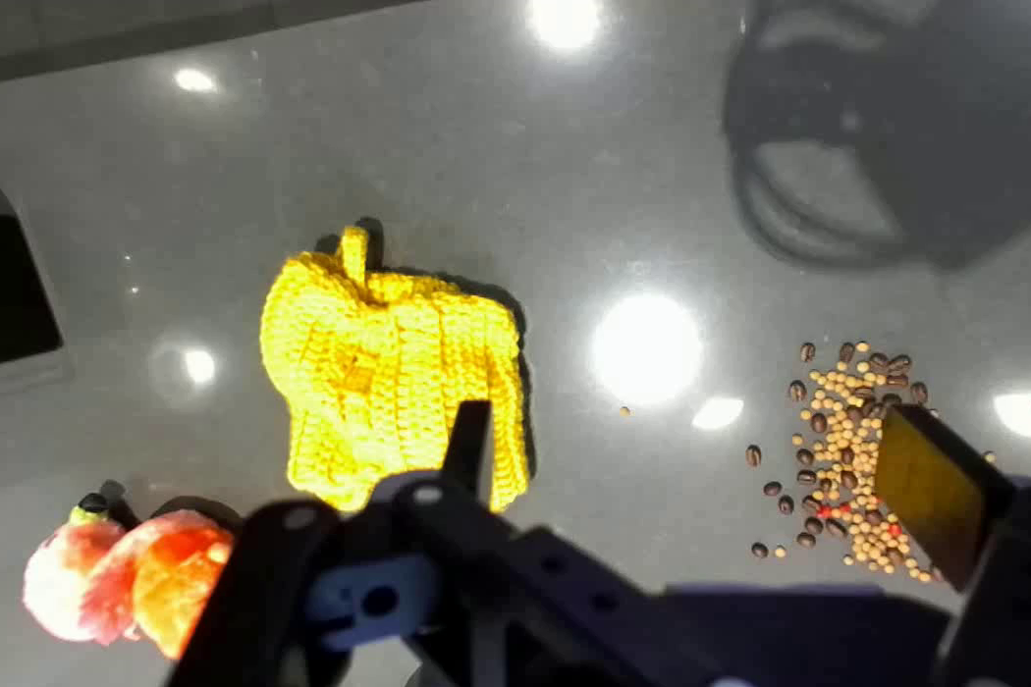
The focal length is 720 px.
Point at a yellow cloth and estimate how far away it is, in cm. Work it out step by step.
Location: (388, 346)
Edge pixels: (271, 378), (517, 362)
Apparent size = √((517 - 271)² + (378 - 362)²) = 247 px
Physical size ≈ 15.4 cm
Depth = focal length · physical size / apparent size = 720 · 15.4 / 247 = 44.9 cm
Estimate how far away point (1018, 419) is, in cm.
38.5
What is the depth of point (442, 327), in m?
0.430
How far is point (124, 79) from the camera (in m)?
0.491
